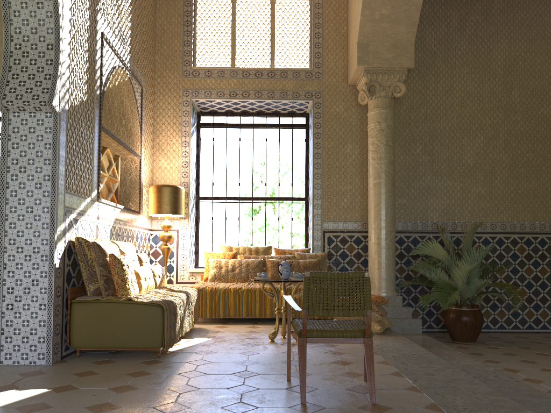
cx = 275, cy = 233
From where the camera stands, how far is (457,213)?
11015 millimetres

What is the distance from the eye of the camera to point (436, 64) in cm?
1118

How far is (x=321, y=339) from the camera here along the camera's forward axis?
4597mm

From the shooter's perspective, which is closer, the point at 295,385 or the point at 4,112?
the point at 295,385

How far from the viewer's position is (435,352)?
7688mm

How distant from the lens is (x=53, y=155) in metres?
5.87

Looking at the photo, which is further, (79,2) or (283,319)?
(283,319)

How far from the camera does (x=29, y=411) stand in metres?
4.09

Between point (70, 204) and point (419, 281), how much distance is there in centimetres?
708

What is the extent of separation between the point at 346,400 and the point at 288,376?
0.86 meters

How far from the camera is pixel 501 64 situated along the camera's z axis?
1119cm

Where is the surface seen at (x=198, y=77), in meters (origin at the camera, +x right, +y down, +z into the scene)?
(-1.79, -3.61, 11.05)

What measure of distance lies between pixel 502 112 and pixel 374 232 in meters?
4.40

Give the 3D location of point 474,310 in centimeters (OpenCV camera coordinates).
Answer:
(392, 151, 937)

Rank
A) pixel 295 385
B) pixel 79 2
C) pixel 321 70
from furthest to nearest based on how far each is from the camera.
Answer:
pixel 321 70, pixel 79 2, pixel 295 385

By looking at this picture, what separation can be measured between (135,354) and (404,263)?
6.66m

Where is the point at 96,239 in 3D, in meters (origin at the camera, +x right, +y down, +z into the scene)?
(-2.60, 0.09, 6.90)

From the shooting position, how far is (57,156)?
5874 mm

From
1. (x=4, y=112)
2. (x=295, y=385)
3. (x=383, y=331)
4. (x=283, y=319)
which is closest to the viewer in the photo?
(x=295, y=385)

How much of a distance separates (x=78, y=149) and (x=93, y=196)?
2.75 feet

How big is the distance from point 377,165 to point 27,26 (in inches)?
269

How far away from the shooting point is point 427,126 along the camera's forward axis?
11.1 m

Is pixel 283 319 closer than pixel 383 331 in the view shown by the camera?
Yes
